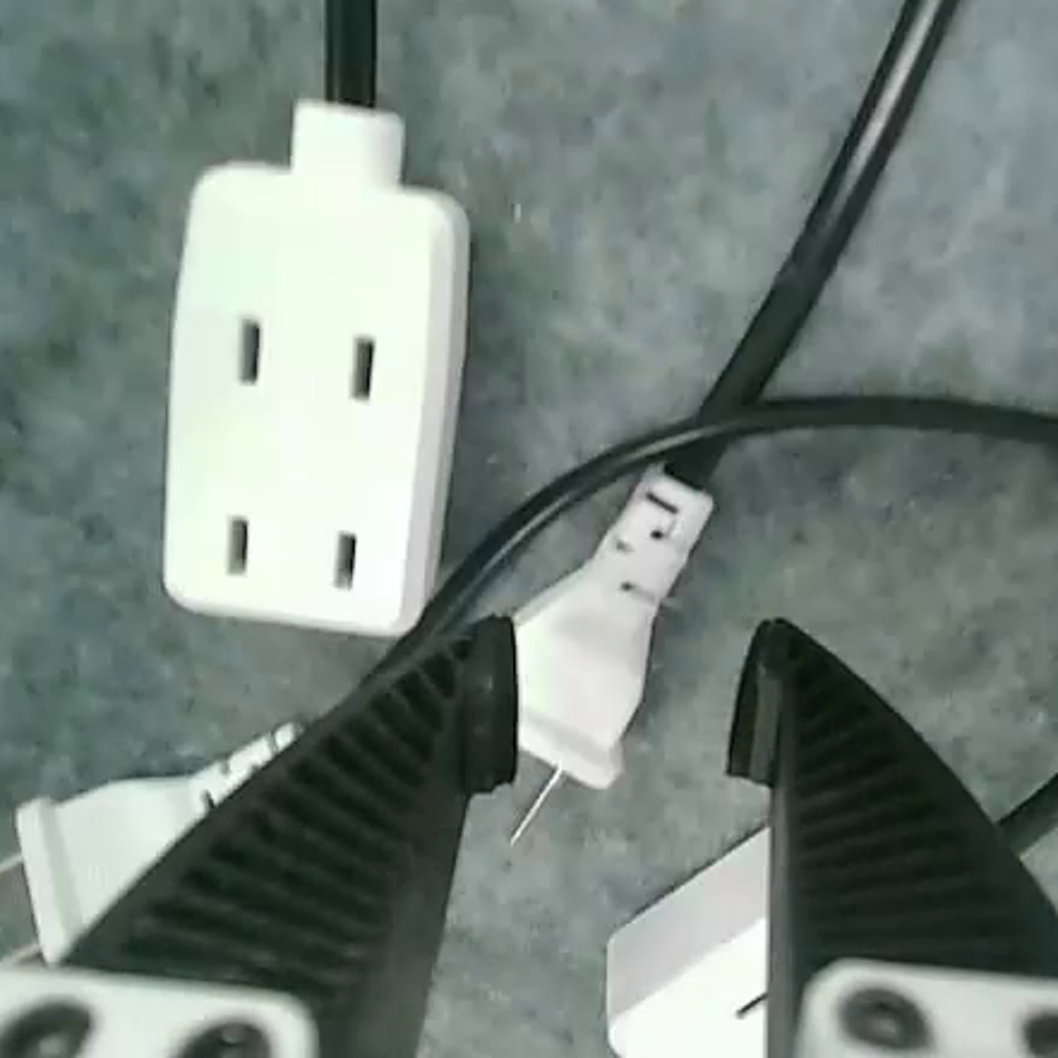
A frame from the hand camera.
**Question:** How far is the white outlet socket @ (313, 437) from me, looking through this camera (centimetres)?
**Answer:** Looks like 12.0 centimetres.

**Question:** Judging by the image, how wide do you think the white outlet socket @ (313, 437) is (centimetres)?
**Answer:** Roughly 3.1 centimetres.

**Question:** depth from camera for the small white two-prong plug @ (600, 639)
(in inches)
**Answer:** The small white two-prong plug @ (600, 639) sits about 5.4 inches away.

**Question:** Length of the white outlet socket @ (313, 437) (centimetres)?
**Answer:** It's about 5.7 centimetres long.

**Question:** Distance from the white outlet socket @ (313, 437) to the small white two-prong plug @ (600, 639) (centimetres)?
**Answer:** I get 4.3 centimetres.

